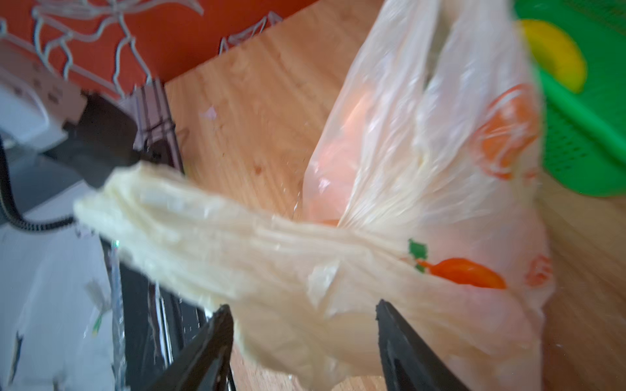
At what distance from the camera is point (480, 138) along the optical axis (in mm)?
100

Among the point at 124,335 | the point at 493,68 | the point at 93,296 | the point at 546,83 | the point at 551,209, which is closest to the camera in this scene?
the point at 493,68

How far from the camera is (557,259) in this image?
221mm

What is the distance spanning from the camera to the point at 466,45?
10.2cm

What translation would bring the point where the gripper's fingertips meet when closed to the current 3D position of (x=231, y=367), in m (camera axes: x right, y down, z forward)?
(-0.079, 0.130, 0.142)

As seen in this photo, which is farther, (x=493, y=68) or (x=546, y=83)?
(x=546, y=83)

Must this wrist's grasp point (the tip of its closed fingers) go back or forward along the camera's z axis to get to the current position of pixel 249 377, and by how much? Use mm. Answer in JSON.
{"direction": "forward", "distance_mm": 135}

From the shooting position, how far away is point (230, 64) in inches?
19.47

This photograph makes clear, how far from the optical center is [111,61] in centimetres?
47.5

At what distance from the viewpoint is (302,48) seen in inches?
18.35

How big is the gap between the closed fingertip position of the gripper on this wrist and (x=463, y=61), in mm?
131

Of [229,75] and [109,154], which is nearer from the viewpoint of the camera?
[109,154]

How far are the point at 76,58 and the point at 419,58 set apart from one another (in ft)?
2.14

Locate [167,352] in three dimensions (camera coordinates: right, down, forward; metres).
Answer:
(-0.160, 0.177, 0.252)

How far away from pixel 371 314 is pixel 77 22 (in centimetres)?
65.9

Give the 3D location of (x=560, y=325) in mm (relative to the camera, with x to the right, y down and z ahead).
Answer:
(233, 117, 200)

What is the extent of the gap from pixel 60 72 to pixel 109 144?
37.6 cm

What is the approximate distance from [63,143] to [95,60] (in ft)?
1.22

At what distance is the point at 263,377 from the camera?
0.23 meters

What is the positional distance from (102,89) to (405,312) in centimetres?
70.4

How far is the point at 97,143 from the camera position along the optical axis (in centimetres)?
24.7

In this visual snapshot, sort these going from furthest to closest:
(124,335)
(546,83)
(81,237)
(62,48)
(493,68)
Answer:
(62,48), (81,237), (124,335), (546,83), (493,68)

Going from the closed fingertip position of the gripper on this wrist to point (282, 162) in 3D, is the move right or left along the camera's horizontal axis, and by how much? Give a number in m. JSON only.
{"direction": "left", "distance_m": 0.036}

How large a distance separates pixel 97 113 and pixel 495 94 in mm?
371

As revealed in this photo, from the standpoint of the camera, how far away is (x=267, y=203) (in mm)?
316

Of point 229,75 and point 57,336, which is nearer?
point 57,336

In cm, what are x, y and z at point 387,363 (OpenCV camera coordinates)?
(3.1, 6.1, 8.1)
